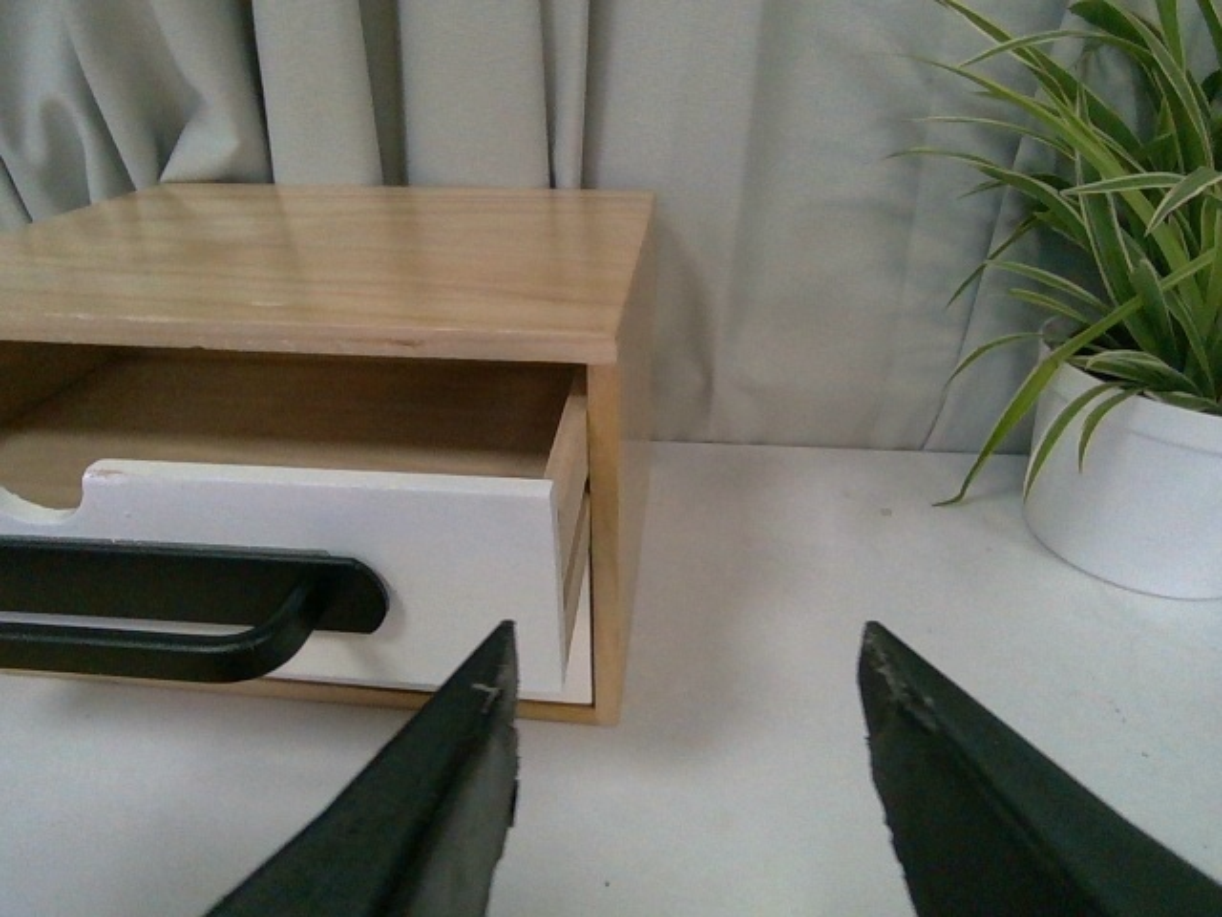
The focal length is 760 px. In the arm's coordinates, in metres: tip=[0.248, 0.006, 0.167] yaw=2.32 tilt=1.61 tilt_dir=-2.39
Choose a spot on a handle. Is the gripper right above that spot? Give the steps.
Handle: pixel (44, 574)
Where the gripper would land: below the image
Error right in the image ≈ -0.185 m
Error up in the image ≈ 0.111 m
Image right, in the arm's axes = (cos(yaw), sin(yaw)) = (cos(2.32), sin(2.32)) = (-0.681, 0.732)
Image up, in the arm's axes = (-sin(yaw), cos(yaw)) = (-0.732, -0.681)
Move = error right * image right + error up * image up = -0.185 * (-0.681, 0.732) + 0.111 * (-0.732, -0.681) = (0.045, -0.211) m
Goal = tip + move = (0.248, 0.006) + (0.045, -0.211) = (0.293, -0.205) m
Distance to move = sqrt(0.045^2 + (-0.211)^2) = 0.216 m
Lined up (within 0.02 m)? 0.216 >= 0.02, so no
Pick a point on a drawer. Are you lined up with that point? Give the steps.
Drawer: pixel (264, 476)
Where the gripper would land: below the image
Error right in the image ≈ -0.109 m
Error up in the image ≈ 0.111 m
Image right, in the arm's axes = (cos(yaw), sin(yaw)) = (cos(2.32), sin(2.32)) = (-0.681, 0.732)
Image up, in the arm's axes = (-sin(yaw), cos(yaw)) = (-0.732, -0.681)
Move = error right * image right + error up * image up = -0.109 * (-0.681, 0.732) + 0.111 * (-0.732, -0.681) = (-0.007, -0.155) m
Goal = tip + move = (0.248, 0.006) + (-0.007, -0.155) = (0.241, -0.149) m
Distance to move = sqrt((-0.007)^2 + (-0.155)^2) = 0.155 m
Lined up (within 0.02 m)? 0.155 >= 0.02, so no
